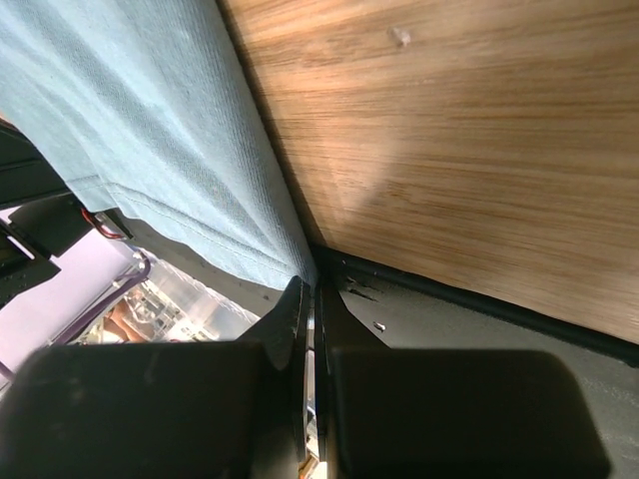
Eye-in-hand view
camera-to-spot at pixel column 593, row 255 distance	65 mm
true distance the spot at pixel column 205, row 343 to the spot at pixel column 324, row 26	54 mm
distance from camera to the spot at pixel column 386, row 139	75 mm
the spot at pixel column 324, row 26 distance from lens	64 mm
camera range to the spot at pixel column 58, row 204	402 mm
sensor-to-spot at pixel column 205, row 343 distance	35 mm
the spot at pixel column 386, row 139 / the spot at pixel column 593, row 255 distance	41 mm
the spot at pixel column 383, row 246 depth from viewpoint	107 mm
